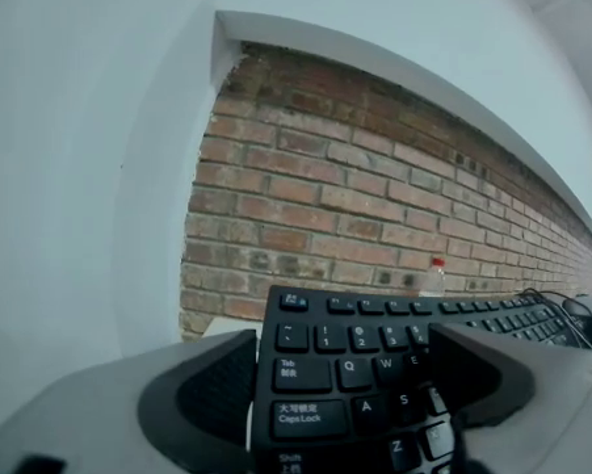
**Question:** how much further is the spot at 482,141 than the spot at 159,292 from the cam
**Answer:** About 0.084 metres.

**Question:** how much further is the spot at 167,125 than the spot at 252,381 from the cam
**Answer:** About 0.230 metres.

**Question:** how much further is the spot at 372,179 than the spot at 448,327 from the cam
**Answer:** About 0.390 metres.

